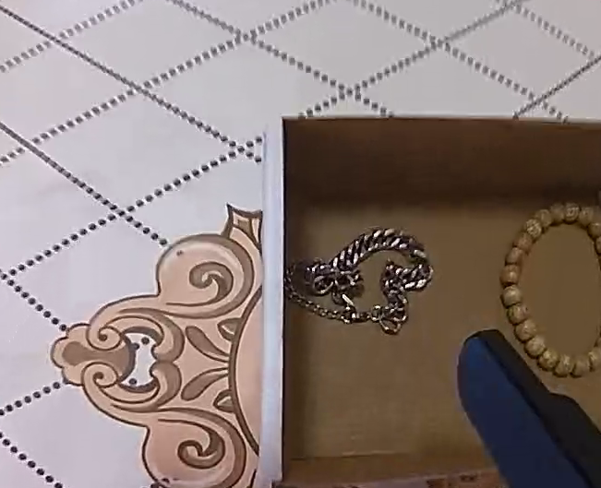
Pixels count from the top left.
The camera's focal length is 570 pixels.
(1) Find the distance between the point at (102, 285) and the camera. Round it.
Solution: 0.24 m
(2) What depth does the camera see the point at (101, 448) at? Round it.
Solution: 0.22 m
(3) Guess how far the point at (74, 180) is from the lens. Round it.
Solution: 0.26 m
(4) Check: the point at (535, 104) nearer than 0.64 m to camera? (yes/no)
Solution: yes
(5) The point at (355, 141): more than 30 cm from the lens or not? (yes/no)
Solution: no
